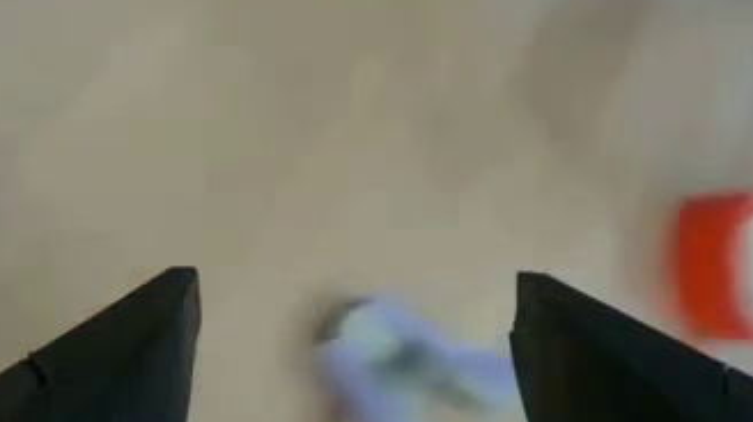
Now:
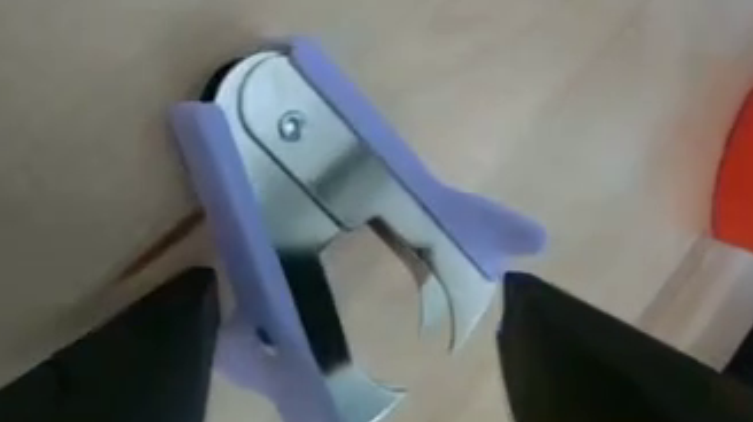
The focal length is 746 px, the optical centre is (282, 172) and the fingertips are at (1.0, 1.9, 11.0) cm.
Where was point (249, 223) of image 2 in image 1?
[373, 404]
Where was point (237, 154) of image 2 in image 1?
[361, 363]
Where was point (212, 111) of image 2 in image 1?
[338, 348]
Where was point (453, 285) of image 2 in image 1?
[497, 404]
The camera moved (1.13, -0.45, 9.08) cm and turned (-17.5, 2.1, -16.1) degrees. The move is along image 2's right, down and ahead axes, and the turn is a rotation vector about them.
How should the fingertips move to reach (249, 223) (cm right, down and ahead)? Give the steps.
Match in image 1: (373, 404)
Lens distortion: small
Corrected for the turn = (373, 404) rotated by (17.5, -2.1, 16.1) degrees = (308, 183)
Disparity in x = 308 - 249 = 59 px
Pixels from centre = 308 - 282 = 26 px
Depth = (focal length × move right - pixels from centre × move ahead) / disparity = (746 × 1.13 - 26 × 9.08) / 59 = (842.98 - 236.08) / 59 = 606.9 / 59 = 10.3 cm
Right of the camera = (x - centre x) × depth / focal length = (249 - 282) × 10.3 / 746 = -0.5 cm
Down from the camera = (y - centre y) × depth / focal length = (223 - 172) × 10.3 / 746 = 0.7 cm
Offset = (right, down, depth) - fingertips = (-0.5, 0.7, 10.3) - (1.0, 1.9, 11.0) = (-1.5, -1.2, -0.7) cm
If I closed now, would that point be between the fingertips? maybe
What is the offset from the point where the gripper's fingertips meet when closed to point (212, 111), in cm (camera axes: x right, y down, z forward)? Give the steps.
Match in image 1: (338, 348)
Lens distortion: small
Corrected for the turn = (338, 348) rotated by (17.5, -2.1, 16.1) degrees = (292, 124)
Disparity in x = 292 - 212 = 80 px
Pixels from centre = 292 - 282 = 10 px
Depth = (focal length × move right - pixels from centre × move ahead) / disparity = (746 × 1.13 - 10 × 9.08) / 80 = (842.98 - 90.8) / 80 = 752.18 / 80 = 9.4 cm
Right of the camera = (x - centre x) × depth / focal length = (212 - 282) × 9.4 / 746 = -0.9 cm
Down from the camera = (y - centre y) × depth / focal length = (111 - 172) × 9.4 / 746 = -0.8 cm
Offset = (right, down, depth) - fingertips = (-0.9, -0.8, 9.4) - (1.0, 1.9, 11.0) = (-1.9, -2.7, -1.6) cm
If I closed now, would that point be between the fingertips? no
